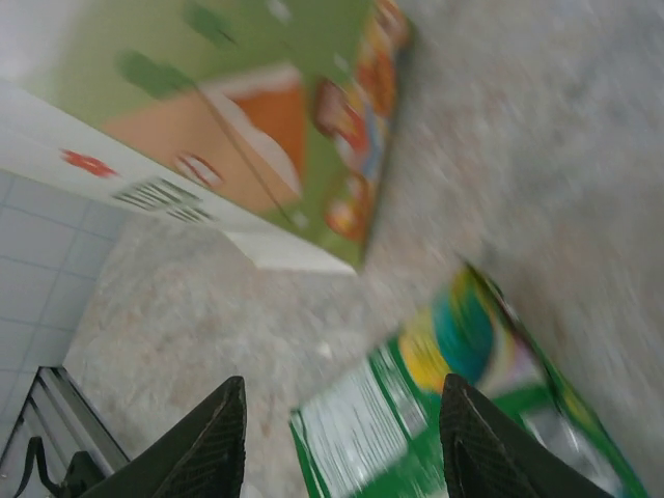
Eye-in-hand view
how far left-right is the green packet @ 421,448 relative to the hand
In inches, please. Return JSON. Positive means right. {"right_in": 1.4}
